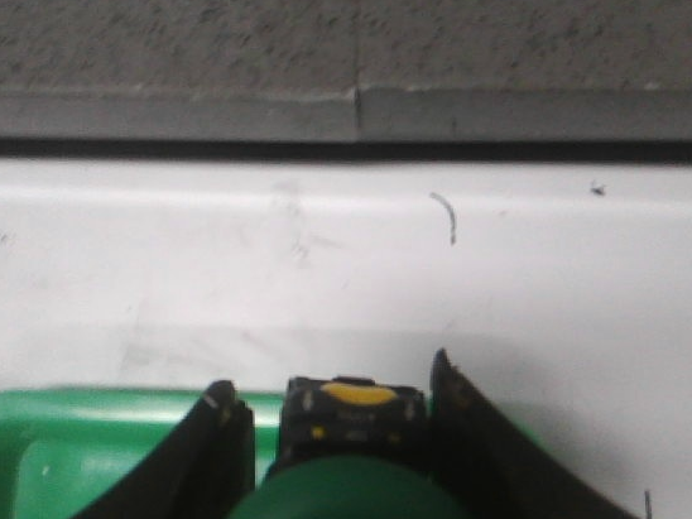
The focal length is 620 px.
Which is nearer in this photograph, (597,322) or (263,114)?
(263,114)

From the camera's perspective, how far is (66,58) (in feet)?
0.715

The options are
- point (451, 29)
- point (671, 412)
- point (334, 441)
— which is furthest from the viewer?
point (671, 412)

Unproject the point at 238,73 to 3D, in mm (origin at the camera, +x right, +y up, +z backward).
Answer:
(-37, 64, -214)

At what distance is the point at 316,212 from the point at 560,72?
12.9cm

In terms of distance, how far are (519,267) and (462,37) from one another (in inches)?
4.63

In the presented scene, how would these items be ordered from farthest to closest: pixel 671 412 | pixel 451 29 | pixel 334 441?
1. pixel 671 412
2. pixel 451 29
3. pixel 334 441

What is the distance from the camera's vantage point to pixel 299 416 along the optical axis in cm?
9.9

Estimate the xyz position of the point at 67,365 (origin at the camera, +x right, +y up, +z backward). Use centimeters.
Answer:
(-12.9, -4.9, -28.6)

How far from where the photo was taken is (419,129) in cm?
24.5

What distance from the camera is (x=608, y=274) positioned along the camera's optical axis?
11.37 inches

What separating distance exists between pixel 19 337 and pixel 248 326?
108 millimetres

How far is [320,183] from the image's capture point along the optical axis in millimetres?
301

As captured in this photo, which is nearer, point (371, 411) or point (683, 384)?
point (371, 411)

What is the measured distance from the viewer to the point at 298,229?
297 millimetres

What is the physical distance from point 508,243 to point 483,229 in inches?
0.52

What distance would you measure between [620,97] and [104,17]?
181mm

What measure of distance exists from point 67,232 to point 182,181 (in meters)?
0.061

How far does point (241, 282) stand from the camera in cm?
29.2

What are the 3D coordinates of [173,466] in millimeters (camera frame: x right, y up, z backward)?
(-23, -27, -82)

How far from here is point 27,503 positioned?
27.5 centimetres

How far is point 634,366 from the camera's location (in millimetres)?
281

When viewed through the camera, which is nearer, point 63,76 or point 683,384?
point 63,76
